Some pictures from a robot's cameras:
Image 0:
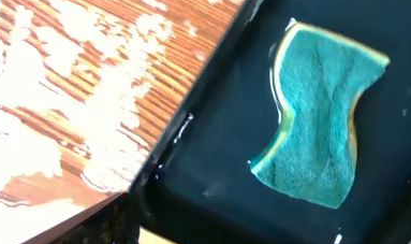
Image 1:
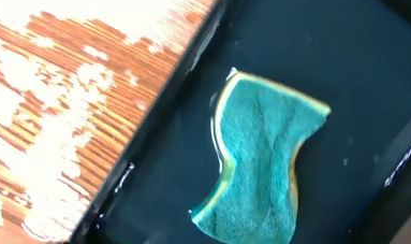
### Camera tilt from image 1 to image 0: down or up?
Down

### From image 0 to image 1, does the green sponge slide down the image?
Yes

